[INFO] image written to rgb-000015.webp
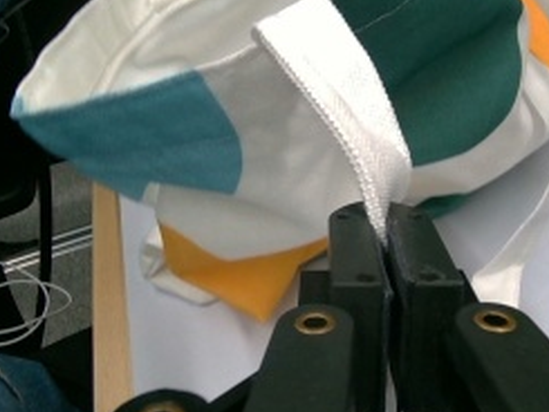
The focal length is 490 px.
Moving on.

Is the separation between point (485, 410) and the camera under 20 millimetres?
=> no
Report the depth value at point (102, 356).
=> around 310 millimetres
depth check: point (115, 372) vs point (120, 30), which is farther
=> point (115, 372)
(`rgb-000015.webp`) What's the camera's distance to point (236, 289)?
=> around 282 millimetres
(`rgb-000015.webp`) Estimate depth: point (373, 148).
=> around 107 millimetres
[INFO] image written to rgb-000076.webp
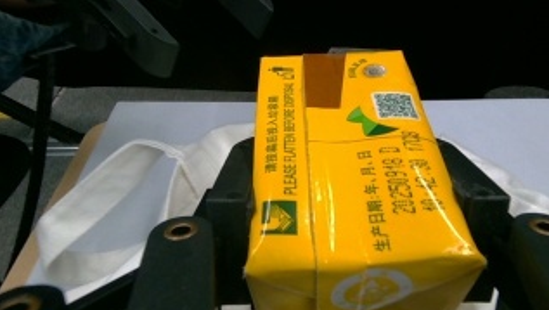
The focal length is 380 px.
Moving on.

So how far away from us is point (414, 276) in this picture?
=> around 62 millimetres
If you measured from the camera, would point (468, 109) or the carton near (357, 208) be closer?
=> the carton near (357, 208)
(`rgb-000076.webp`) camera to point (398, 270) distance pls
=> around 60 millimetres
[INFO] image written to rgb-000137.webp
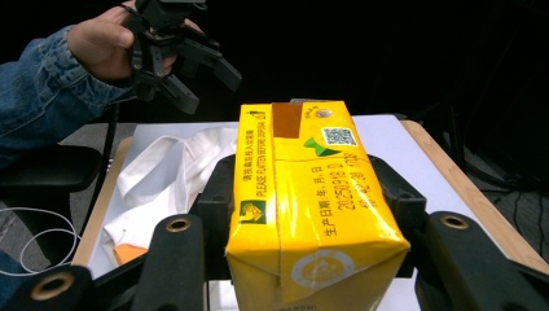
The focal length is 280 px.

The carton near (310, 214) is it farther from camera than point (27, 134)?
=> no
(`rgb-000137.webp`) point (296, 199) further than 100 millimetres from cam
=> no
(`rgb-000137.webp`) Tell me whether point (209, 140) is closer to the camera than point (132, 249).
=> no
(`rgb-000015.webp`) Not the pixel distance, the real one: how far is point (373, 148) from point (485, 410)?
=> around 63 millimetres
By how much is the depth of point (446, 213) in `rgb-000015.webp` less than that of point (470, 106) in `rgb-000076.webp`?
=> 57 millimetres
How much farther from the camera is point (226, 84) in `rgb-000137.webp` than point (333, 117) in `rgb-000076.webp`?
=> 283 millimetres
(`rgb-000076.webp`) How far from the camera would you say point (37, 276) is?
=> around 272 millimetres
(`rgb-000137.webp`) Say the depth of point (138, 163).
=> around 344 millimetres
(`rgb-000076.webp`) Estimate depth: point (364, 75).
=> around 91 millimetres
